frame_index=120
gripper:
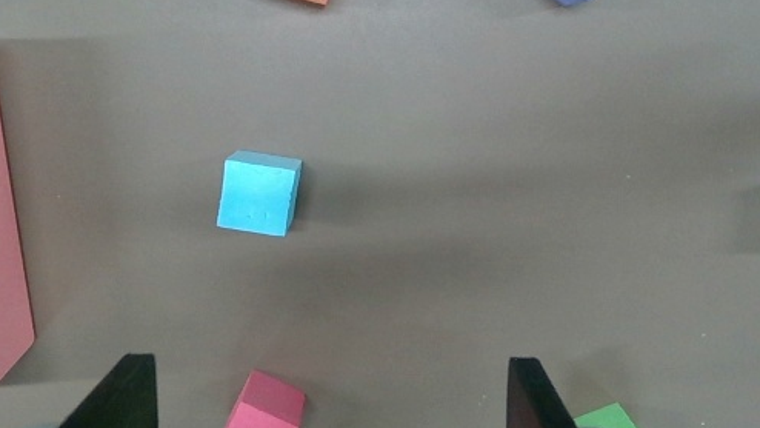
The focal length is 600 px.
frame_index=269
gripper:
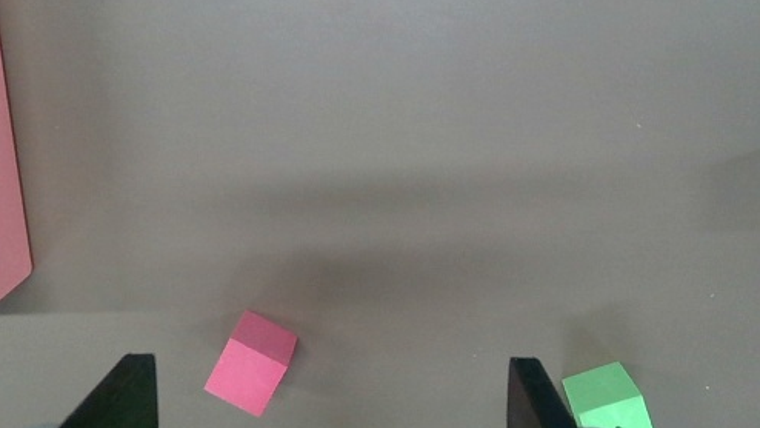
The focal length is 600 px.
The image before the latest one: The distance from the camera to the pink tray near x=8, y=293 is 55 cm.
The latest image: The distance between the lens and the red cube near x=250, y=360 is 54 cm.
